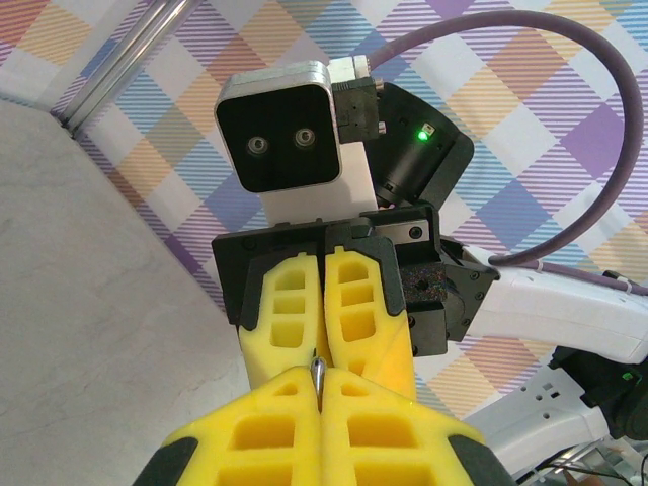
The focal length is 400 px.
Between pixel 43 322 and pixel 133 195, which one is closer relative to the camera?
pixel 43 322

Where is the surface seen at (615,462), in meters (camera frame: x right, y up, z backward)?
(0.476, -0.350, -0.633)

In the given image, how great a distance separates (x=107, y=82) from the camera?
0.744 m

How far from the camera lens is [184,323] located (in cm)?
57.2

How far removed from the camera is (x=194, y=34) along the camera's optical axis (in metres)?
0.738

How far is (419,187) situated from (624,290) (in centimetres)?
22.9

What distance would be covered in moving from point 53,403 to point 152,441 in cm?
10.0

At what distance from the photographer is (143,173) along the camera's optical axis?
777mm

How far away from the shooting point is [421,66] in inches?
26.57

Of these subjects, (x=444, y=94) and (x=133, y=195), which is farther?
(x=133, y=195)

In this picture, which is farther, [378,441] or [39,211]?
[39,211]

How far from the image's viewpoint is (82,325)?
424 mm

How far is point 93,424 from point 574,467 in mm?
700

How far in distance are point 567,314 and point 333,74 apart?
26.6cm

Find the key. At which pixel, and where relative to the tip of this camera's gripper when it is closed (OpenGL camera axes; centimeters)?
[318, 373], offset (-0.1, 0.7, 0.5)

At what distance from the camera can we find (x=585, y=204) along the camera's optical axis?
65.2 cm

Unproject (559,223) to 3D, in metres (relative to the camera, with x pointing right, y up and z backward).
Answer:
(0.404, 0.035, -0.661)

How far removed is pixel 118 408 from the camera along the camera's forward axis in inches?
15.15
